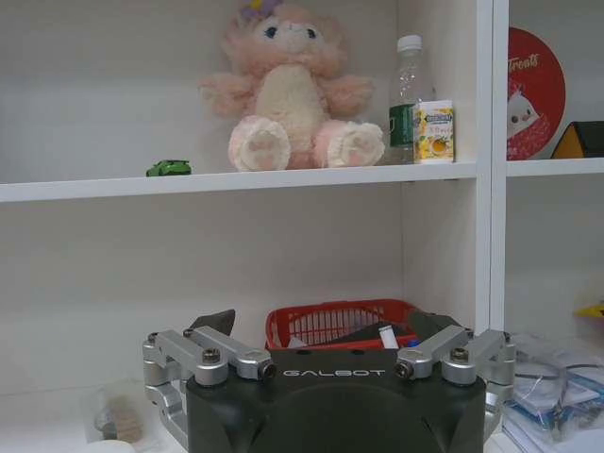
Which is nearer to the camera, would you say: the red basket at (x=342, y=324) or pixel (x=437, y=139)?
pixel (x=437, y=139)

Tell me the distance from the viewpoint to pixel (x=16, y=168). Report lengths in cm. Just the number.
59.9

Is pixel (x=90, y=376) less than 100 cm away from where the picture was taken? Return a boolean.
true

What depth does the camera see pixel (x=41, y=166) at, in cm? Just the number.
60.3

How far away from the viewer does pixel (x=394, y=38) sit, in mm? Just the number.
637

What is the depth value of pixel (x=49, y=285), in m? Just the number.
0.625

